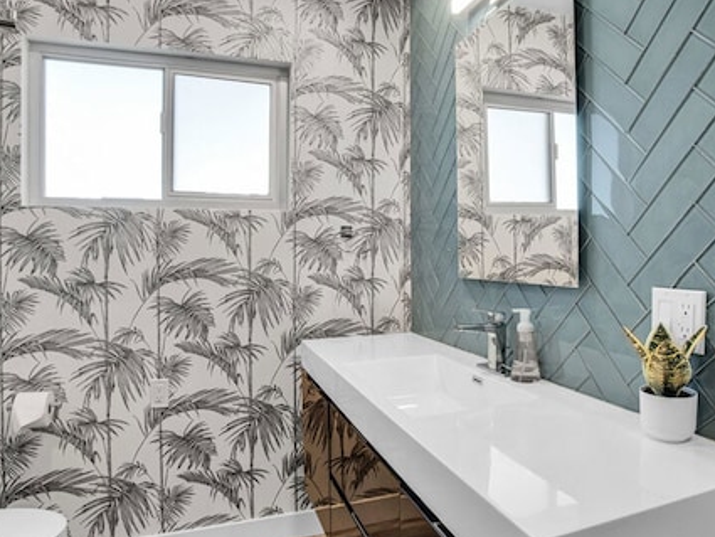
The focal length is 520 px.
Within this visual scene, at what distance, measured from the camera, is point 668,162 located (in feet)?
3.52

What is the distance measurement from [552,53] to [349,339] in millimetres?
1414

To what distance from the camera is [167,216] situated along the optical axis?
220 centimetres

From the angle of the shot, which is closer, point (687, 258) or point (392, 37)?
point (687, 258)

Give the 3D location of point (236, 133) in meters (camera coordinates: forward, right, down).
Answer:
(2.43, -0.55, -0.62)

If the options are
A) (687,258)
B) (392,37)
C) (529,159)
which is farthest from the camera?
(392,37)

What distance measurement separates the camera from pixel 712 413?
38.8 inches

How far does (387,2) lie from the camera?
8.08 feet

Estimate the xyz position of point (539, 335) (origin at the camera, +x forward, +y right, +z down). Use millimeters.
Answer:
(1542, 551, 203)

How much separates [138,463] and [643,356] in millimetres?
1965

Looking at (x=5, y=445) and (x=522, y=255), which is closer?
(x=522, y=255)

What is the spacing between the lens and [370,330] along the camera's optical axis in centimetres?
247

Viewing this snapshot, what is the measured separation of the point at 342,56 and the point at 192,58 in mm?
655

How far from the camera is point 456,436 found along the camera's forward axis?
105 cm

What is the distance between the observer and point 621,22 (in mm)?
1192

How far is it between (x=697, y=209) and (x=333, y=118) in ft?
5.53

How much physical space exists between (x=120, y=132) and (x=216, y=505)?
1644 millimetres

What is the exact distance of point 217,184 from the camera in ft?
7.86

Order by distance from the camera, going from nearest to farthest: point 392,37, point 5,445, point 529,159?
point 529,159 < point 5,445 < point 392,37

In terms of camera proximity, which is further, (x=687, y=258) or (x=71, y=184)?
(x=71, y=184)

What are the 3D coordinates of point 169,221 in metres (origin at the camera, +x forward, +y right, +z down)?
(2.20, -0.77, -0.19)

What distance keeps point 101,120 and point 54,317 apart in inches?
33.2

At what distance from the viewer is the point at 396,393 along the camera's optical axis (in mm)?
1754
